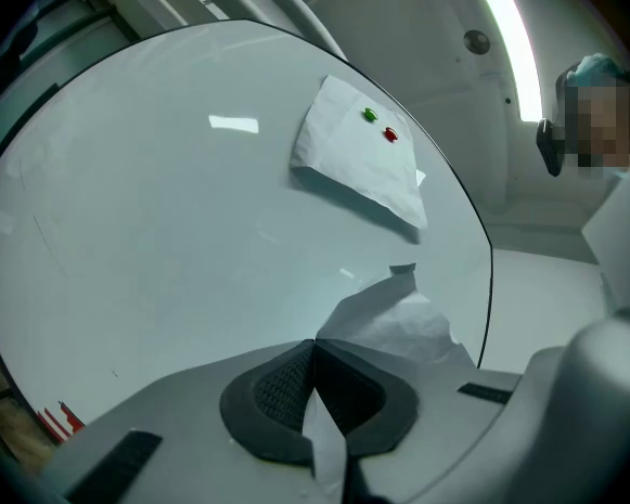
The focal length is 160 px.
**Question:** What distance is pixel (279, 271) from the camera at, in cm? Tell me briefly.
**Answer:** Estimated at 12.8 cm.

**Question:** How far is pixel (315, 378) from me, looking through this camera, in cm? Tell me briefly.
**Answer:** 9.3 cm, roughly.

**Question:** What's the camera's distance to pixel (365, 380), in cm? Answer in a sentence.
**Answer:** It's 6.0 cm away.

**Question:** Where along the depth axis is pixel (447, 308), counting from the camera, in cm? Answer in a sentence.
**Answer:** I'd say 22.1 cm.

